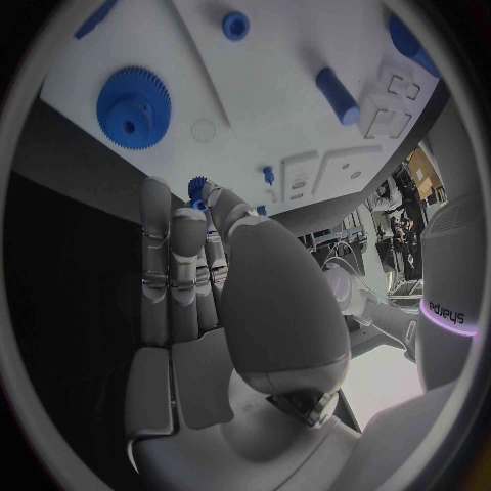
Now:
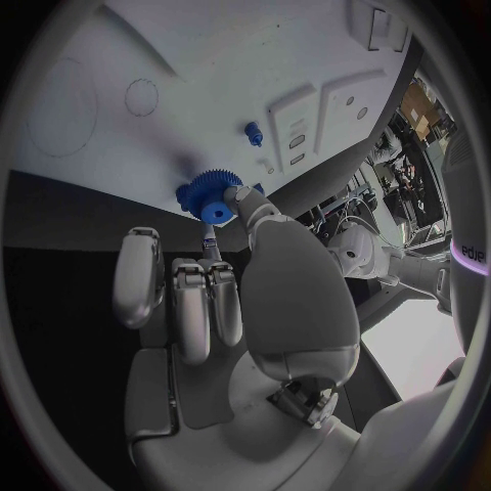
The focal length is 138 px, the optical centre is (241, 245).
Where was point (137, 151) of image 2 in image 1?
[186, 161]
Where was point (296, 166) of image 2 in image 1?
[295, 201]
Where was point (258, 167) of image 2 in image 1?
[265, 195]
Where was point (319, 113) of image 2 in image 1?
[319, 169]
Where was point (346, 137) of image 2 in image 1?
[340, 188]
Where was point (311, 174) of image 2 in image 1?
[307, 208]
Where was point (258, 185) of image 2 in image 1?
[262, 207]
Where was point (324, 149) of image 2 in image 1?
[319, 194]
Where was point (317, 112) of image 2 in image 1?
[318, 168]
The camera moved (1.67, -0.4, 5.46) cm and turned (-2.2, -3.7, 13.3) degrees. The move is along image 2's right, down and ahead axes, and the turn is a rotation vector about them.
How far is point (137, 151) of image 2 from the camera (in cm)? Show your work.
Same point in image 1: (186, 161)
Lens distortion: too large to triangulate
Estimated depth ≈ 8.4 cm
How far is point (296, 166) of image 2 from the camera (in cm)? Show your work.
Same point in image 1: (295, 201)
Lens distortion: too large to triangulate
Estimated depth ≈ 20.4 cm
